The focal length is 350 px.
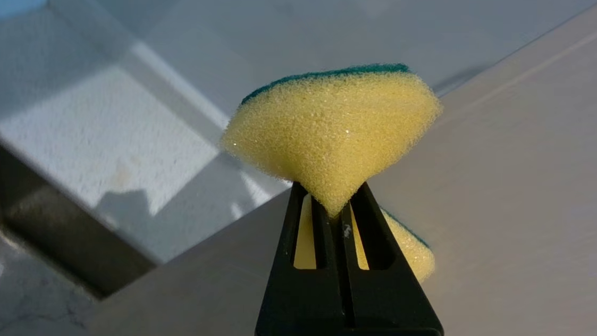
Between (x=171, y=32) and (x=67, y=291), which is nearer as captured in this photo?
(x=171, y=32)

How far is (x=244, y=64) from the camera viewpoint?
0.310 metres

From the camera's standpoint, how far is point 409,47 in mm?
247

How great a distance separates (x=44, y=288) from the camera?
0.432 metres

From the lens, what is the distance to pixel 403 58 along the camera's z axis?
253 mm

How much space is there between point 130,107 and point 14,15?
0.137 m

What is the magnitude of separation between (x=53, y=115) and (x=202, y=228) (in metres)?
0.174

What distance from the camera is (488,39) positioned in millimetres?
224

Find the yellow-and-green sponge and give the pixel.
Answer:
(330, 130)

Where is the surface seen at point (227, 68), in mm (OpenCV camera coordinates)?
(-65, -92, 320)

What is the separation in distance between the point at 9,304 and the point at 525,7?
0.583 m

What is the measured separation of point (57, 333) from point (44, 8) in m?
0.374

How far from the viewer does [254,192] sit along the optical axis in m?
0.400

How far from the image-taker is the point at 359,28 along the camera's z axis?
252 mm

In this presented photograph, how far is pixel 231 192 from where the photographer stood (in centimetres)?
38.7

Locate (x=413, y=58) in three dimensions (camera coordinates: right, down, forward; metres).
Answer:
(0.083, -0.079, 0.251)

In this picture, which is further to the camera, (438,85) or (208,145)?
(208,145)

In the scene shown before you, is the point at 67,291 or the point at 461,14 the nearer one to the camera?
the point at 461,14
